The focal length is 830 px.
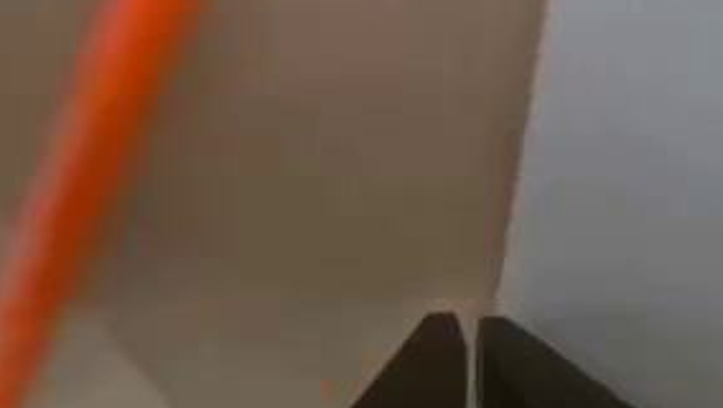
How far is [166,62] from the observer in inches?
3.60

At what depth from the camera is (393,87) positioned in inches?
3.96

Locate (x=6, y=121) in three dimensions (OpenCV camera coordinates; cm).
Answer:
(-3.7, -0.9, 8.9)

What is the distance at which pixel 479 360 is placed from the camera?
92 millimetres

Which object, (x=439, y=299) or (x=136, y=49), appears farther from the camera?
(x=439, y=299)

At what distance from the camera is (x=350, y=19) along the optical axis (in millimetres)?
96

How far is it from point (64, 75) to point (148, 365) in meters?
0.038

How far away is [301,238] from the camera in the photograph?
10.5 centimetres

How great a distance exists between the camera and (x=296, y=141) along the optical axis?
10.0cm

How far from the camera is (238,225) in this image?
10.2 cm

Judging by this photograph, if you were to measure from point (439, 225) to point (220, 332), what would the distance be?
0.032m

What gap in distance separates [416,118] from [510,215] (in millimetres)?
23

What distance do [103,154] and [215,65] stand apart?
1.6 cm

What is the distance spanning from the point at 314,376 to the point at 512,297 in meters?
0.032

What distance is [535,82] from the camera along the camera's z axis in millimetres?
110

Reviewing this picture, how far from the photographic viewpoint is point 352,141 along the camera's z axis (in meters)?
0.102

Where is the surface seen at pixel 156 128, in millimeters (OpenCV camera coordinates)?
(-23, -8, 94)

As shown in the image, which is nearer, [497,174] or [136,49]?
[136,49]

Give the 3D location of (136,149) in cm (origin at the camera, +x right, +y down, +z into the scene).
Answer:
(-2.5, -0.6, 9.4)

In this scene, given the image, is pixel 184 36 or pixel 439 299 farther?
pixel 439 299

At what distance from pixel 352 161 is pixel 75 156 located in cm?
3.2
